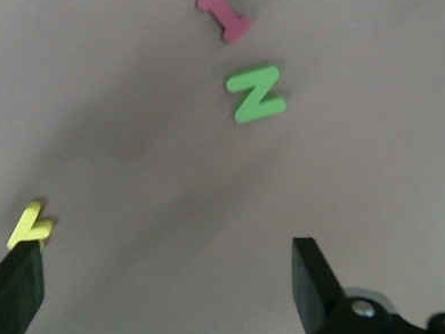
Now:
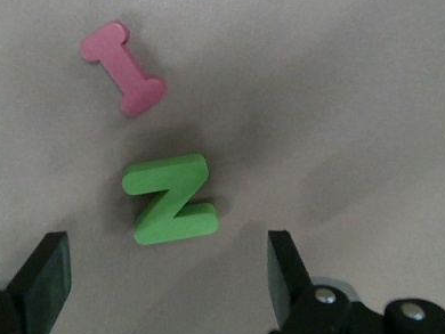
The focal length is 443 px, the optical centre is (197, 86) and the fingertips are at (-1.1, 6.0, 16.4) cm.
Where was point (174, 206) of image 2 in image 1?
[258, 96]
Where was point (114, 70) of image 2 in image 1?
[218, 14]
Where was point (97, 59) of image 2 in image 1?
[207, 9]
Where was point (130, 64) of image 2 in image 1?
[228, 9]
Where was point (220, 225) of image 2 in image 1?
[287, 106]
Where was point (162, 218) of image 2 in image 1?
[251, 104]
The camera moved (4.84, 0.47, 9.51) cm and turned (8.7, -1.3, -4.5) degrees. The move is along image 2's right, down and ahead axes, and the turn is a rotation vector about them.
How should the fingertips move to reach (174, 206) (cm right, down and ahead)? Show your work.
Same point in image 1: (258, 96)
Lens distortion: small
Corrected for the turn = (258, 96) rotated by (-8.7, 1.3, 4.5) degrees = (266, 169)
Disparity in x = 266 - 174 = 92 px
Pixels from centre = 266 - 197 = 69 px
Depth = (focal length * move right - pixels from centre * move ahead) / disparity = (443 * 4.84 - 69 * 9.51) / 92 = (2144.12 - 656.19) / 92 = 1487.93 / 92 = 16.2 cm
Right of the camera = (x - centre x) * depth / focal length = (174 - 197) * 16.2 / 443 = -0.8 cm
Down from the camera = (y - centre y) * depth / focal length = (206 - 86) * 16.2 / 443 = 4.4 cm
From the fingertips = (right, down, depth) - fingertips = (-0.8, 4.4, 16.2) - (-1.1, 6.0, 16.4) = (0.3, -1.6, -0.2) cm
Would closing now pinch that exact spot? maybe
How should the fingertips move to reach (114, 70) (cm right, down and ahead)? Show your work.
Same point in image 1: (218, 14)
Lens distortion: small
Corrected for the turn = (218, 14) rotated by (-8.7, 1.3, 4.5) degrees = (231, 84)
Disparity in x = 231 - 114 = 117 px
Pixels from centre = 231 - 197 = 34 px
Depth = (focal length * move right - pixels from centre * move ahead) / disparity = (443 * 4.84 - 34 * 9.51) / 117 = (2144.12 - 323.34) / 117 = 1820.78 / 117 = 15.6 cm
Right of the camera = (x - centre x) * depth / focal length = (114 - 197) * 15.6 / 443 = -2.9 cm
Down from the camera = (y - centre y) * depth / focal length = (70 - 86) * 15.6 / 443 = -0.6 cm
From the fingertips = (right, down, depth) - fingertips = (-2.9, -0.6, 15.6) - (-1.1, 6.0, 16.4) = (-1.8, -6.6, -0.8) cm
Would closing now pinch that exact spot? no
